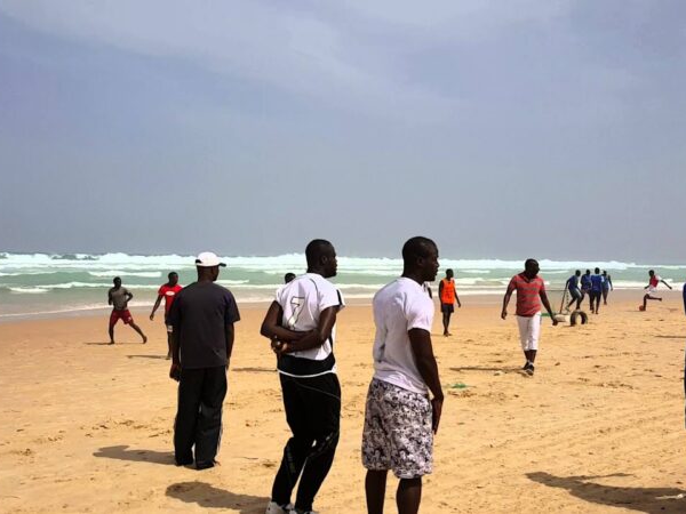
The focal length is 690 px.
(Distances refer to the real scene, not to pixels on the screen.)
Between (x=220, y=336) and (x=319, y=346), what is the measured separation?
72.3 inches

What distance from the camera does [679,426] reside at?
742 cm

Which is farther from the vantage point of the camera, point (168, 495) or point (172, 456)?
point (172, 456)

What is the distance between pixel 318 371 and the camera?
473cm

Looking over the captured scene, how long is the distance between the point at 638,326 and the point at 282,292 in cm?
1703

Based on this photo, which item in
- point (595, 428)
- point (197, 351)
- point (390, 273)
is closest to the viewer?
point (197, 351)

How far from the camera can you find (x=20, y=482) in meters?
5.88

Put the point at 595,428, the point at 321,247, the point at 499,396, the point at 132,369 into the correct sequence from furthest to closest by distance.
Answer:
the point at 132,369
the point at 499,396
the point at 595,428
the point at 321,247

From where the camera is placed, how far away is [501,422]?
25.7 feet

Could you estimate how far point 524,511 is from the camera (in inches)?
198

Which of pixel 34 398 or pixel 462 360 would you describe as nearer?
pixel 34 398

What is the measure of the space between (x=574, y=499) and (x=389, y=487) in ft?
4.75

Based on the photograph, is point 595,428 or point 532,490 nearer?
point 532,490

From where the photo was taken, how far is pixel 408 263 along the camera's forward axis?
4059 millimetres

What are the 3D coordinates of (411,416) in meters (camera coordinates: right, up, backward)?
(0.38, -0.90, -3.91)

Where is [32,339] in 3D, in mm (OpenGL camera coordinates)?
(-7410, -1983, -16875)

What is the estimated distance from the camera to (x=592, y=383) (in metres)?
10.2

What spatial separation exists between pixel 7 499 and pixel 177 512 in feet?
4.62

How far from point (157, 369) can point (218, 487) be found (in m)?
7.00

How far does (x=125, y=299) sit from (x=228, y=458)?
9.62 meters

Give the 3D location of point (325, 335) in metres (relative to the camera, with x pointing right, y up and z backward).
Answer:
(-0.12, -0.52, -4.64)

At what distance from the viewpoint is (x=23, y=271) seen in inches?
2090

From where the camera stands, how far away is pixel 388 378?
3.96 meters
